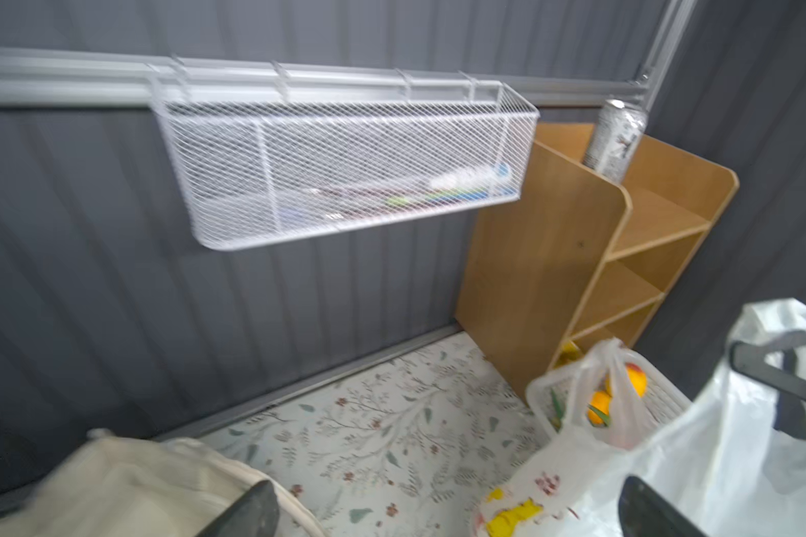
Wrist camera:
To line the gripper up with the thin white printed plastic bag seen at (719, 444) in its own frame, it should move 15.8 centimetres to the right and 6.8 centimetres down.
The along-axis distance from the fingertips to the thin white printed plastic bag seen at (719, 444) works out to 7.7 centimetres.
